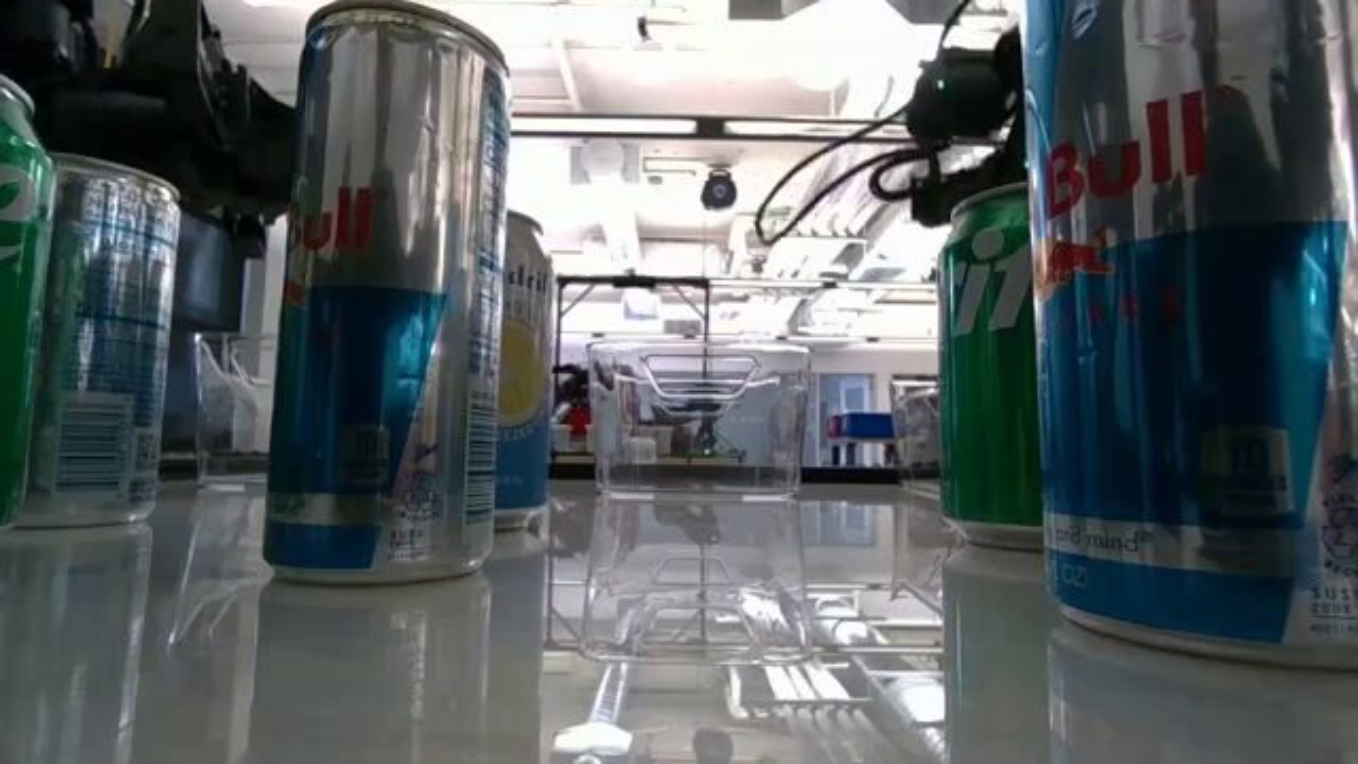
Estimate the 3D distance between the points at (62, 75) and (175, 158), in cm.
9.6
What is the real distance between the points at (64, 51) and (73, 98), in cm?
4.8
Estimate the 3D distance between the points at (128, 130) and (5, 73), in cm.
7.9
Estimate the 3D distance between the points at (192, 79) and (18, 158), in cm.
12.2
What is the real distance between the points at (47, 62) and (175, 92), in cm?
13.7
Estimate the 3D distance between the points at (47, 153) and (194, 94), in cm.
10.5
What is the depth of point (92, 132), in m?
0.37
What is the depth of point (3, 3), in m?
0.36
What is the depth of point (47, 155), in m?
0.37
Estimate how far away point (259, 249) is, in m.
0.47
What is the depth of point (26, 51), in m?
0.38
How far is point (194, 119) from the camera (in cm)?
35.2
